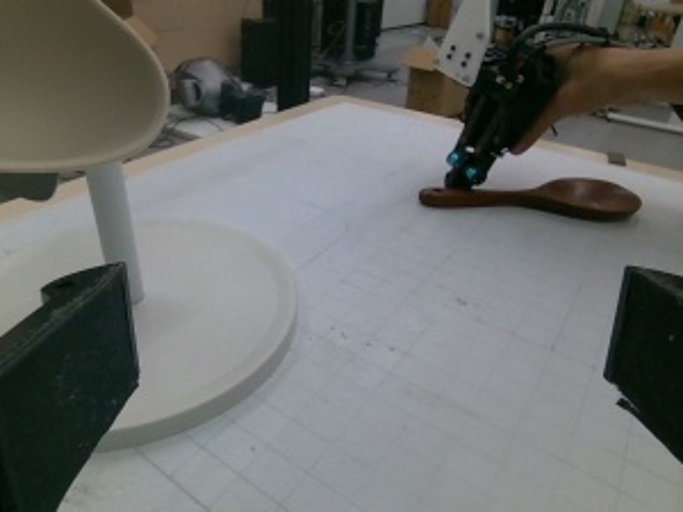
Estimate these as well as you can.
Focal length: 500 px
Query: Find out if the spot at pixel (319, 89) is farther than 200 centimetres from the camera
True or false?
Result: True
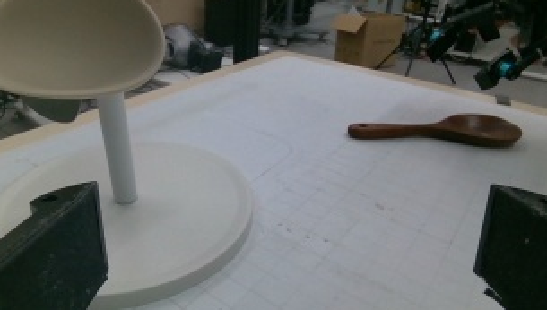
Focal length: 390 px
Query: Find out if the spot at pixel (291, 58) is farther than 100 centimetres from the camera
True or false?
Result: False
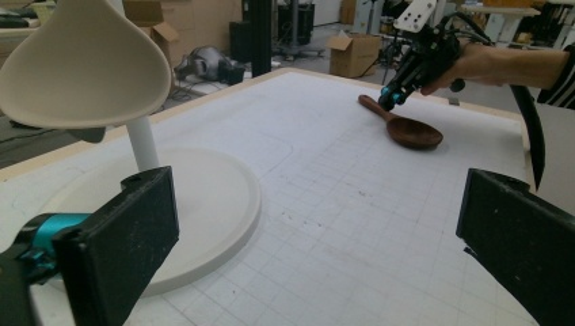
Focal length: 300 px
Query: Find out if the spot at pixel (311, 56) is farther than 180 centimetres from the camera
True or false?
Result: True
